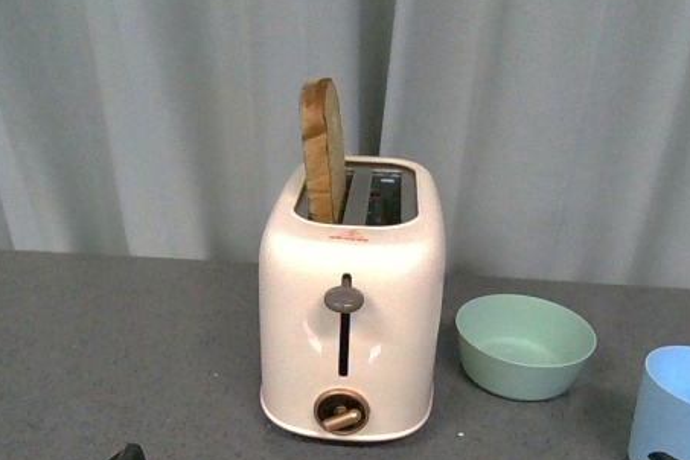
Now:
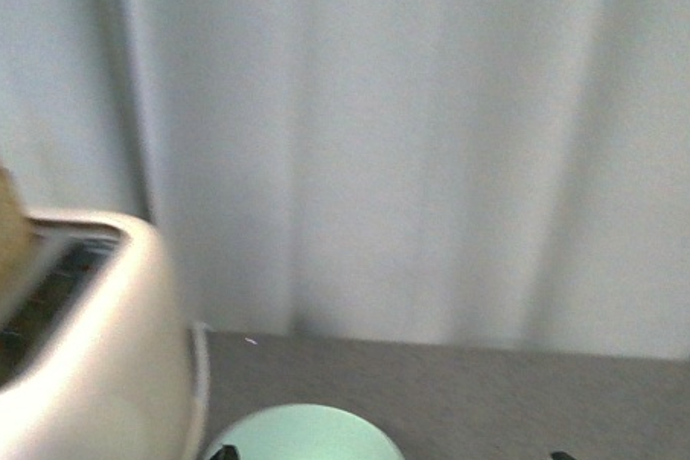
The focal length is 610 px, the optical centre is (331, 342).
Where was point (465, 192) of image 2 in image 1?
[600, 157]
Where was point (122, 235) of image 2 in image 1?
[404, 169]
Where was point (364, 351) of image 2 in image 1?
[516, 285]
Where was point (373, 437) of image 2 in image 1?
[559, 312]
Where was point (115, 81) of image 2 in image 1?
[367, 83]
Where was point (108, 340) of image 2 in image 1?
[438, 210]
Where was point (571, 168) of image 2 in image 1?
[678, 137]
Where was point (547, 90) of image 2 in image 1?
[662, 82]
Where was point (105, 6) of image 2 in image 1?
[370, 34]
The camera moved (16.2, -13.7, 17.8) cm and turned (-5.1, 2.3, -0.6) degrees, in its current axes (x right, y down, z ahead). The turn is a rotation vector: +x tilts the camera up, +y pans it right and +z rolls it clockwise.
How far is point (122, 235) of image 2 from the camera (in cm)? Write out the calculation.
Same point in image 1: (404, 169)
Lens distortion: small
With the camera's turn undone = (404, 169) rotated by (5.1, -2.3, 0.6) degrees = (383, 110)
Disparity in x = 383 - 122 = 261 px
Pixels from centre = 383 - 331 = 52 px
Depth = (focal length * move right - pixels from centre * move ahead) / disparity = (610 * 16.2 - 52 * 17.8) / 261 = (9882 - 925.6) / 261 = 8956.4 / 261 = 34.3 cm
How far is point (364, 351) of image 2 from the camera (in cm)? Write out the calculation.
Same point in image 1: (516, 285)
Lens distortion: small
With the camera's turn undone = (516, 285) rotated by (5.1, -2.3, 0.6) degrees = (492, 232)
Disparity in x = 492 - 364 = 128 px
Pixels from centre = 492 - 331 = 161 px
Depth = (focal length * move right - pixels from centre * move ahead) / disparity = (610 * 16.2 - 161 * 17.8) / 128 = (9882 - 2865.8) / 128 = 7016.2 / 128 = 54.8 cm
